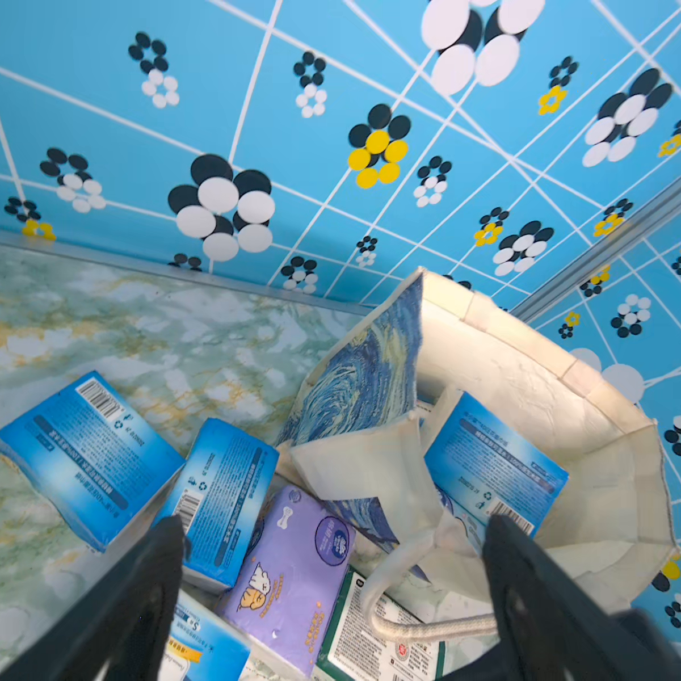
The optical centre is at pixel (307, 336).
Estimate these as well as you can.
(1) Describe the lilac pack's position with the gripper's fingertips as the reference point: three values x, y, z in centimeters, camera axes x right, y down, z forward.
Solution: (-4.5, 20.4, 27.5)
